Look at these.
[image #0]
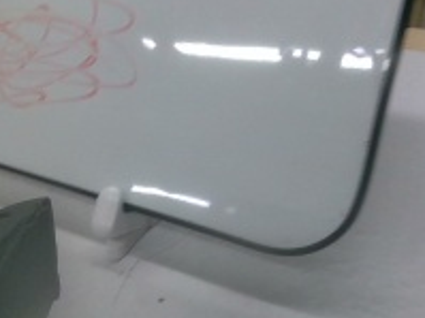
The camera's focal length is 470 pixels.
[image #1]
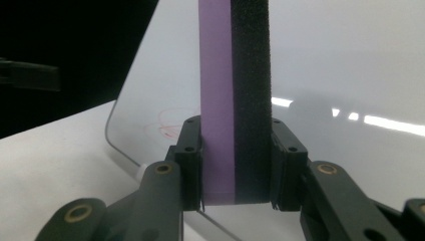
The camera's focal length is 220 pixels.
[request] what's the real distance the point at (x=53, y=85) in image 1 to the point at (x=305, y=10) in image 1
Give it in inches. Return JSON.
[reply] {"answer_in": 10}
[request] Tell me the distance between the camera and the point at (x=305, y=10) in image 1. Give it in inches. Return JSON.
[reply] {"answer_in": 8}
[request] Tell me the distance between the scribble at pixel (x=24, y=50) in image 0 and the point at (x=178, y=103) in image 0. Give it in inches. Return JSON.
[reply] {"answer_in": 4}
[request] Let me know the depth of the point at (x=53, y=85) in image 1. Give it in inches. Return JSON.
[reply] {"answer_in": 8}
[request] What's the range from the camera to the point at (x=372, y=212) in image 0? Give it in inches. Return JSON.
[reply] {"answer_in": 9}
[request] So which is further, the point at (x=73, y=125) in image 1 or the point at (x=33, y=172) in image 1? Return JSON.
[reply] {"answer": "point at (x=73, y=125) in image 1"}
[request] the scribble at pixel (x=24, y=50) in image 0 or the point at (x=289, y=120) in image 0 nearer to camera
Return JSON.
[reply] {"answer": "point at (x=289, y=120) in image 0"}
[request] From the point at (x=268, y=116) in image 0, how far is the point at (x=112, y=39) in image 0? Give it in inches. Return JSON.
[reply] {"answer_in": 3}
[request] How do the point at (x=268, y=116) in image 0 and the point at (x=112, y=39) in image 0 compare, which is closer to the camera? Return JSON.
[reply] {"answer": "point at (x=268, y=116) in image 0"}
